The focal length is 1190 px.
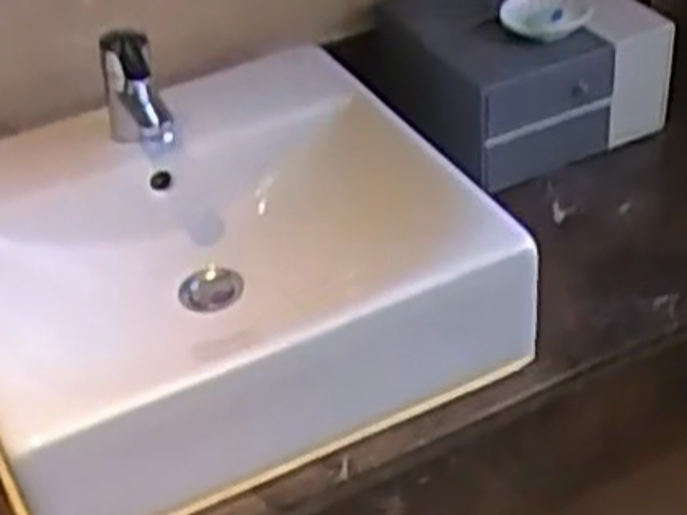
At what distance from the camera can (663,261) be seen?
3.653ft

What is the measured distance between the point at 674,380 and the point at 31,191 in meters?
0.635

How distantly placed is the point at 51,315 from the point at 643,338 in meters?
0.526

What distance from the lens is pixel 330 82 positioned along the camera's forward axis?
3.903 ft

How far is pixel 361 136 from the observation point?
1.130 m

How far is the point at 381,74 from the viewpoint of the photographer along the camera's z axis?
48.53 inches

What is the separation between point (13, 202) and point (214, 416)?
351mm

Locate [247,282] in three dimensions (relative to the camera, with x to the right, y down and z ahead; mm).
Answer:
(-91, 24, 1134)

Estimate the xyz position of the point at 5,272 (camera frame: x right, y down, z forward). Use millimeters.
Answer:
(-307, 14, 1098)

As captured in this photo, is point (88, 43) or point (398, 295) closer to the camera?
point (398, 295)

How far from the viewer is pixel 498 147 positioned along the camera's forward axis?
121.5 cm

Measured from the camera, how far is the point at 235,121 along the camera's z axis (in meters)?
1.196

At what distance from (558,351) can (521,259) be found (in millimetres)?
159

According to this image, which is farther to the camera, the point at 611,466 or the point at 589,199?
the point at 589,199

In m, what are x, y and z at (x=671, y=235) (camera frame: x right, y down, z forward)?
(0.303, -0.020, 1.087)

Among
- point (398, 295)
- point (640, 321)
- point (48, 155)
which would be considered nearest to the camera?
point (398, 295)

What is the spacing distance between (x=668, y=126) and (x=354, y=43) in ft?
1.122

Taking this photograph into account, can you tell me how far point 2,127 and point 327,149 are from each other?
13.40 inches

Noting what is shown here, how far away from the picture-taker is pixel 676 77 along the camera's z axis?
1.258 m

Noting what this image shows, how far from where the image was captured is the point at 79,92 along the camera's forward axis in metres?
1.248

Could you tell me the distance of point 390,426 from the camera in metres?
0.997

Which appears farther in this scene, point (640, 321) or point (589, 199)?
point (589, 199)

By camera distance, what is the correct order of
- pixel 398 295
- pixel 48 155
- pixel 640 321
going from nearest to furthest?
1. pixel 398 295
2. pixel 640 321
3. pixel 48 155
